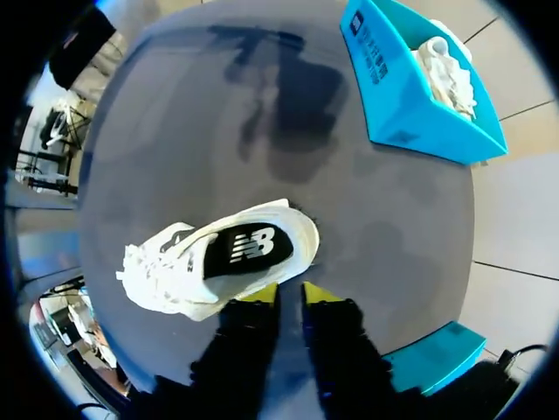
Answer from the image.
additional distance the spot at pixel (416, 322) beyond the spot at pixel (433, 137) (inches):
3
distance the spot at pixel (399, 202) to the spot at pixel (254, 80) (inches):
12
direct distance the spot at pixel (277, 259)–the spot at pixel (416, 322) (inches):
13
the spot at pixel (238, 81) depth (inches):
9
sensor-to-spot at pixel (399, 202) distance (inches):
10
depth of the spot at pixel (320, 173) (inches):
10
